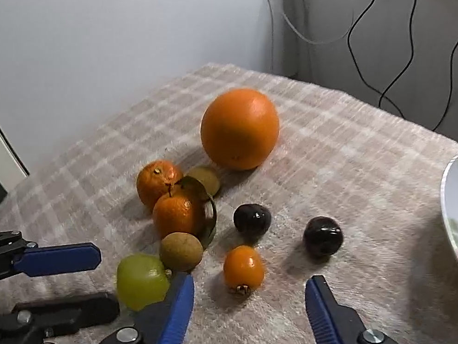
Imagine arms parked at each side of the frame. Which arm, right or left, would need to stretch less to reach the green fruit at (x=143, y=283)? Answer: left
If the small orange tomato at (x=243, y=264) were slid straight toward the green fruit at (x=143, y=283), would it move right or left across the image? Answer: left
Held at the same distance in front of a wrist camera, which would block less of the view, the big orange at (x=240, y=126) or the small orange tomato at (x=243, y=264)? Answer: the small orange tomato
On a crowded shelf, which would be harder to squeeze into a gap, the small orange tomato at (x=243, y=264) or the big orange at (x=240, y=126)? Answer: the big orange
